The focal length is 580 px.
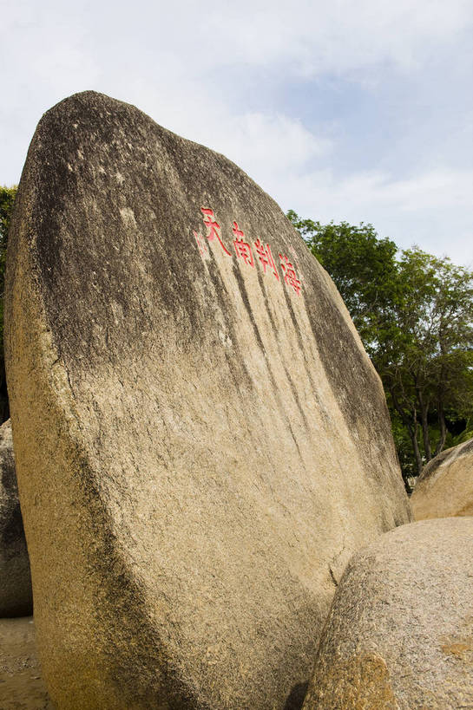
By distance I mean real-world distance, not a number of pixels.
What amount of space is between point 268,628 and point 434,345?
1620 cm

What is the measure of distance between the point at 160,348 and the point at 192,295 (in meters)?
0.56

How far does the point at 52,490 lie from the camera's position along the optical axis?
237 cm

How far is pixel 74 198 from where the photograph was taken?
2.82m

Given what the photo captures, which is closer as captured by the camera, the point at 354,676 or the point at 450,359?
the point at 354,676

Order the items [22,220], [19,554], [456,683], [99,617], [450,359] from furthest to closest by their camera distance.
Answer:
[450,359] > [19,554] > [22,220] > [99,617] > [456,683]

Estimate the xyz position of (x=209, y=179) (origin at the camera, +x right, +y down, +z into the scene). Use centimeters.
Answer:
(-20, -127, 418)

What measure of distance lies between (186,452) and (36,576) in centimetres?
84

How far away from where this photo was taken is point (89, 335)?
2568 mm

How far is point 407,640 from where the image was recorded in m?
1.88

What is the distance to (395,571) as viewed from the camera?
7.39 ft

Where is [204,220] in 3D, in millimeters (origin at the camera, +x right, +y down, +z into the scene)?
(-214, -897, 3850)

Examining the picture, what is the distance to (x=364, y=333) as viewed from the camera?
16578mm

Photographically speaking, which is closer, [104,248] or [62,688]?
[62,688]

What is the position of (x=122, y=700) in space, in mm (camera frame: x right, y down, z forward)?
(-441, 1340, 2238)

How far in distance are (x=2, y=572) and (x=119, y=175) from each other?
11.8 ft

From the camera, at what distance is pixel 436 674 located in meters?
1.73

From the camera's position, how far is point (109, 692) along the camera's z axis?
2.25m

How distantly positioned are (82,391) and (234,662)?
1311 mm

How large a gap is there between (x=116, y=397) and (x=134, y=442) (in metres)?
0.21

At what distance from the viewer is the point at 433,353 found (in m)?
17.7

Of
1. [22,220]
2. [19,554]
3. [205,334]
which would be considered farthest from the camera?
[19,554]

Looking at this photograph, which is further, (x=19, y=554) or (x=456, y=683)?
(x=19, y=554)
